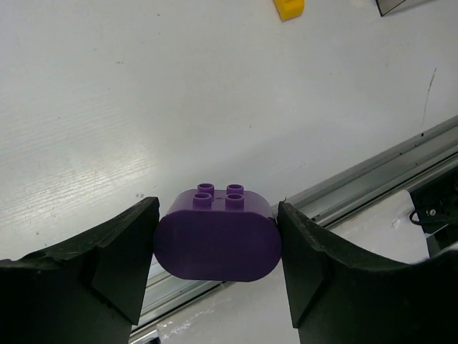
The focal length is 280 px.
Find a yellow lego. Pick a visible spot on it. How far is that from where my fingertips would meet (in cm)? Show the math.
Where the fingertips would meet: at (217, 206), depth ~ 14.9 cm
Yellow lego: at (293, 12), depth ~ 37.5 cm
Ahead = object depth - fingertip depth = 37.5 - 14.9 = 22.6 cm
Right of the fingertips ~ 9.3 cm
Down from the fingertips ~ -23.5 cm
Straight-line distance = sqrt(ahead**2 + right**2 + down**2) = sqrt(22.6**2 + 9.3**2 + (-23.5)**2) = 33.9 cm
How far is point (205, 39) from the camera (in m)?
0.357
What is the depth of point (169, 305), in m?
0.349
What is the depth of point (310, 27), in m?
0.394
